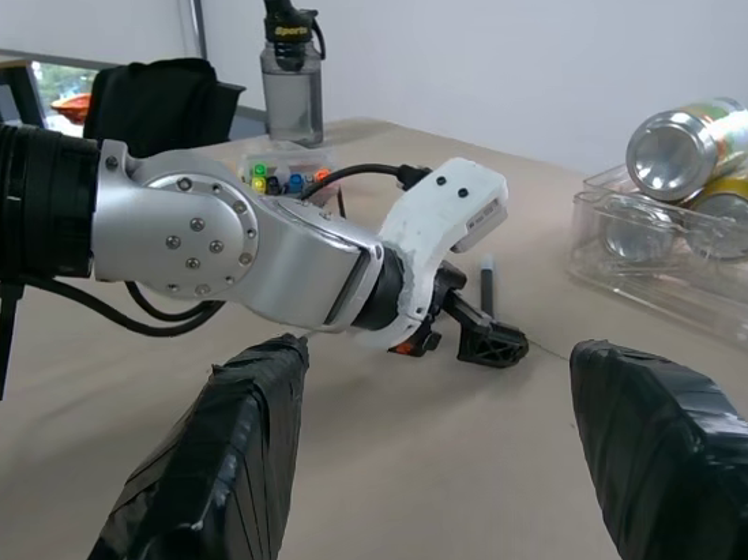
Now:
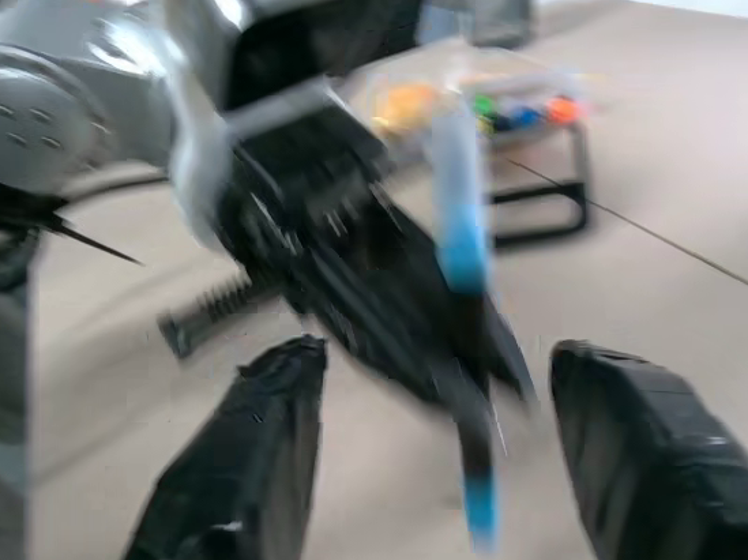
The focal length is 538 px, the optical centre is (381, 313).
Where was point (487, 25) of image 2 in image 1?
[287, 131]
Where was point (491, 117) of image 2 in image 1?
[264, 177]
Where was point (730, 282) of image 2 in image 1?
hidden
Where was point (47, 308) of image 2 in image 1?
out of view
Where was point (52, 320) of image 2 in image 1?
out of view
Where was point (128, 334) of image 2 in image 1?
out of view
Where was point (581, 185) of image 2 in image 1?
hidden
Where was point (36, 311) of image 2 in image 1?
out of view
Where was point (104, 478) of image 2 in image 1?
out of view
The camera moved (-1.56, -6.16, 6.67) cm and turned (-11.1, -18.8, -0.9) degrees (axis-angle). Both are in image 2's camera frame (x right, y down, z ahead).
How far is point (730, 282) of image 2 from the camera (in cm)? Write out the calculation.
Same point in image 1: hidden, so can't triangulate
Depth ≈ 28.4 cm
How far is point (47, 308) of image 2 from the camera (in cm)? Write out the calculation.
Same point in image 1: out of view, so can't triangulate
Depth ≈ 38.9 cm
